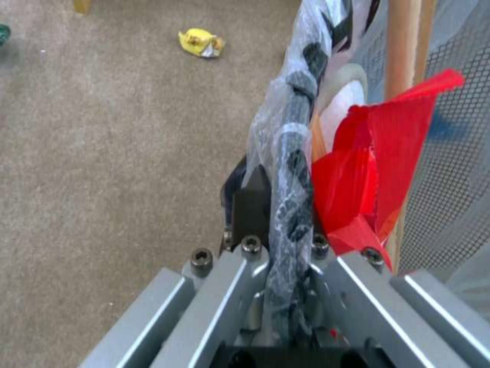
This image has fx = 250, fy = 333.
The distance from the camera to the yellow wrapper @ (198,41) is 0.590 meters.
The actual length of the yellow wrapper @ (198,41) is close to 0.104 meters.
